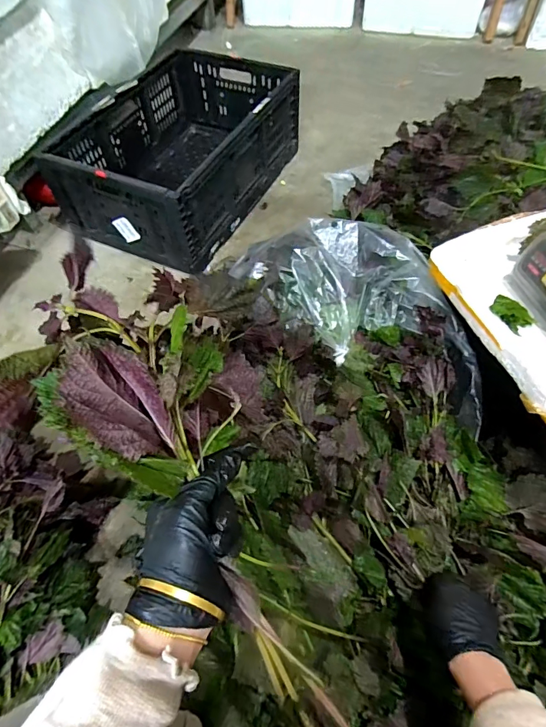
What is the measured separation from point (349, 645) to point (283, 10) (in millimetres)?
2297

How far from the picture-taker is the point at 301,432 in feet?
2.057

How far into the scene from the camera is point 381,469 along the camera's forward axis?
0.601 meters

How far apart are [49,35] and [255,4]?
116.9 centimetres

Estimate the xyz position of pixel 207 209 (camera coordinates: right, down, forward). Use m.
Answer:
(-0.148, -0.348, 0.960)

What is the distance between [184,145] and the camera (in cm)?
135.0

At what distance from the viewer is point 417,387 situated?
0.677 meters

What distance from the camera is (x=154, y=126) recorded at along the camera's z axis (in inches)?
49.22

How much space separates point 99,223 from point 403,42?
1428 millimetres

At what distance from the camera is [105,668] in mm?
220

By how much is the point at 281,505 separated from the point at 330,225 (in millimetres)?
504

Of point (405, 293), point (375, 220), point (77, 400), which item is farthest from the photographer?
point (375, 220)

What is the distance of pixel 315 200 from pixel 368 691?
1.156 m

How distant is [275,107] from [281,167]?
180 mm

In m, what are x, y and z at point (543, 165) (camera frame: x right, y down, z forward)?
(0.676, -0.493, 1.063)

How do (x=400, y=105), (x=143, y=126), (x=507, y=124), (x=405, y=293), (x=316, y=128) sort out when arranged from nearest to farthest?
(x=405, y=293) < (x=507, y=124) < (x=143, y=126) < (x=316, y=128) < (x=400, y=105)

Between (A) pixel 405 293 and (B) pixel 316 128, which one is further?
(B) pixel 316 128

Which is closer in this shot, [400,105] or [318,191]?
[318,191]

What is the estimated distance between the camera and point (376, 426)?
25.38 inches

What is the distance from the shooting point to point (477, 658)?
1.235ft

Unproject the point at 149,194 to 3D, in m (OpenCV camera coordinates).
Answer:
(-0.261, -0.356, 0.896)

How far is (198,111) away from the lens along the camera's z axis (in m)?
1.354

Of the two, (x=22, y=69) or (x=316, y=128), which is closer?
(x=22, y=69)
